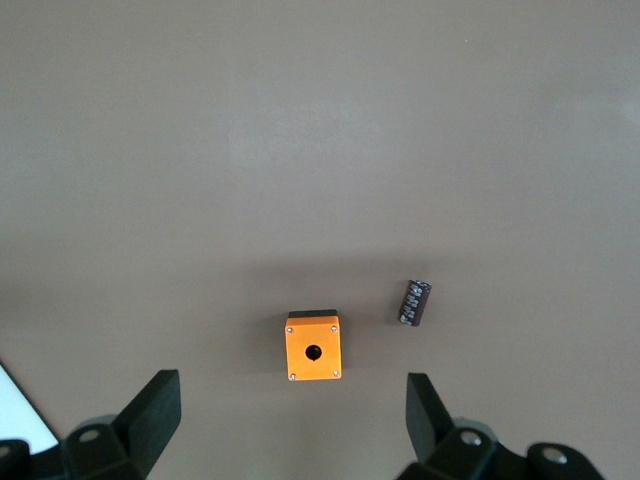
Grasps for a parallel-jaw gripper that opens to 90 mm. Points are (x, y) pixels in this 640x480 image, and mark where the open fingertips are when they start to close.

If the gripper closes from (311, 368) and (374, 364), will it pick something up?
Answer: No

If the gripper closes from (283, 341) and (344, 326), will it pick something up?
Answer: Yes

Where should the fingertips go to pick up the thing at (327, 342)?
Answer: [[282, 344], [346, 341]]

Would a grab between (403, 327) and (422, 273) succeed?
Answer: Yes

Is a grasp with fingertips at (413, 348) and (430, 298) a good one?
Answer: No

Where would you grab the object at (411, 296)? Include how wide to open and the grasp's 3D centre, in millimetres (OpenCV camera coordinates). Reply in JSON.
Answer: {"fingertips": [[397, 295], [428, 305]], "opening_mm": 48, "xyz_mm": [131, 85, 559]}

